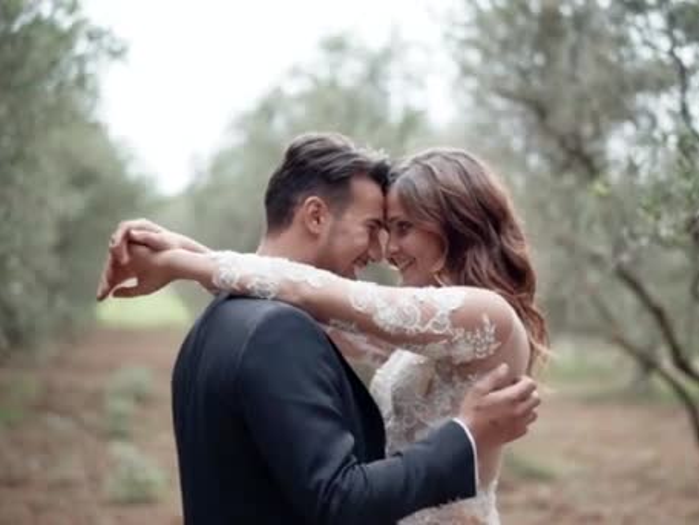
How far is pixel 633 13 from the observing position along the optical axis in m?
7.02

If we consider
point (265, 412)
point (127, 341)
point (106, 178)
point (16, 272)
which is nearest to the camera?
point (265, 412)

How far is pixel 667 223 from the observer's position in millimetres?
5883

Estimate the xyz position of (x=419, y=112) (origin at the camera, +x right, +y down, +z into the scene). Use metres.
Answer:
(0.95, -2.04, 13.63)

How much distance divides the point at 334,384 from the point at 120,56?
7115mm

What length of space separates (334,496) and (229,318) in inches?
22.6

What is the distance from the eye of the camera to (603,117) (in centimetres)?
910

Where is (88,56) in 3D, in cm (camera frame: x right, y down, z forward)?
(-238, -188, 917)

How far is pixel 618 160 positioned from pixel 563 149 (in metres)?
1.35

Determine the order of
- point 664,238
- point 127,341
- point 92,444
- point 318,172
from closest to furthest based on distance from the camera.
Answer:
point 318,172, point 664,238, point 92,444, point 127,341

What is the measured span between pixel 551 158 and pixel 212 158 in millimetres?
16491

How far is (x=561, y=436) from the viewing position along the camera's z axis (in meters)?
17.8

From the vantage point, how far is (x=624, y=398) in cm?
2329

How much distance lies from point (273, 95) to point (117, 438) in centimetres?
621

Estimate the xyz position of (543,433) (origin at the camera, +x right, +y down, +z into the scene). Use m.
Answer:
(3.50, 3.09, 18.04)

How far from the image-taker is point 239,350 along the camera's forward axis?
247 cm

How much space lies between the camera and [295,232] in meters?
3.02

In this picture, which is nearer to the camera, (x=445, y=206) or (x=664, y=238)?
(x=445, y=206)

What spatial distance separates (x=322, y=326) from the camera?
2814 mm

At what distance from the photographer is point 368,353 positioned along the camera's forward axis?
347 centimetres

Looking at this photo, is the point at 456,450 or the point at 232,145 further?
the point at 232,145

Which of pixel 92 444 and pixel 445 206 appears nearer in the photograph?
pixel 445 206

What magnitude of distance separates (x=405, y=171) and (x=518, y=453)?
41.2 ft
